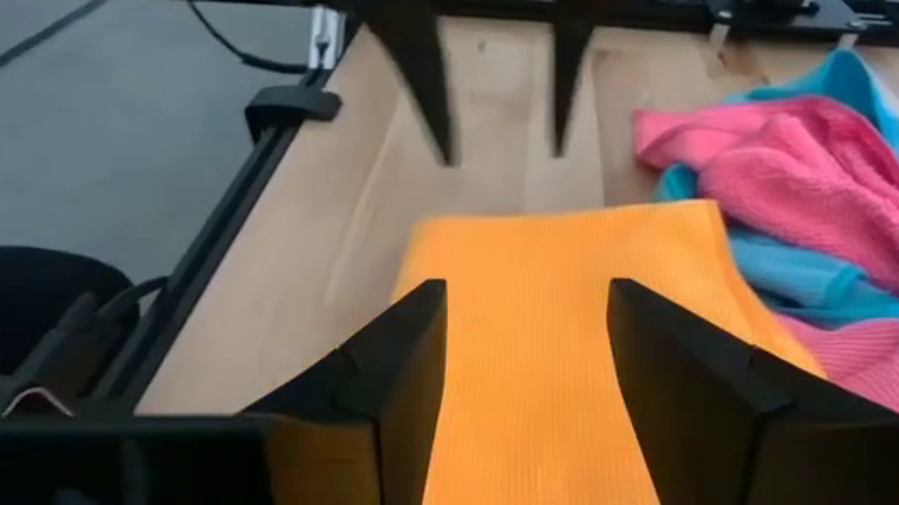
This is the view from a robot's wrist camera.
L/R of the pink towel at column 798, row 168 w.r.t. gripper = right
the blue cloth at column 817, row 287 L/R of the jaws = right
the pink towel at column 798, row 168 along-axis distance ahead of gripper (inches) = 6.3
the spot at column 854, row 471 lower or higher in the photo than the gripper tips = lower
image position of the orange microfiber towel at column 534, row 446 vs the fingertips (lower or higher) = lower
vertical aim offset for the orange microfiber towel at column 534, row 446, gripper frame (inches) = 3.2 down
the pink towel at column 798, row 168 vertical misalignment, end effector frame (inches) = 0.8 down
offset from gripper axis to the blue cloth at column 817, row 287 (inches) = 5.0 right, 2.2 down
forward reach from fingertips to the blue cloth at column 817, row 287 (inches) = 4.1
